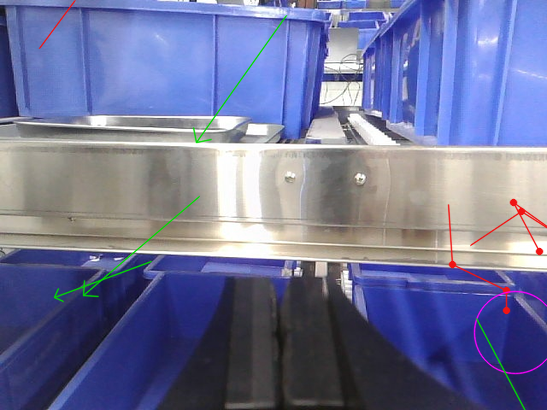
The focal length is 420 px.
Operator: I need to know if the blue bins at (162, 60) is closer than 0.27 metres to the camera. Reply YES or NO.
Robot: NO.
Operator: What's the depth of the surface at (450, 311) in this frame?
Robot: About 0.909 metres.
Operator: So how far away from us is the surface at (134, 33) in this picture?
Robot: About 0.589 metres.
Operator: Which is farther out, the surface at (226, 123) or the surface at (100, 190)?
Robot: The surface at (226, 123).
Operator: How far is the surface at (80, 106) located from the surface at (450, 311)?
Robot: About 0.816 metres.
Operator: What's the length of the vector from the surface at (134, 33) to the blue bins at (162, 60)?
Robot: About 0.052 metres.
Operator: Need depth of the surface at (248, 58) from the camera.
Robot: About 0.588 metres.
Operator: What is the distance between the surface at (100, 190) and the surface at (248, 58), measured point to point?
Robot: About 0.321 metres.
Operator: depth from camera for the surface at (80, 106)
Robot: About 0.619 metres.
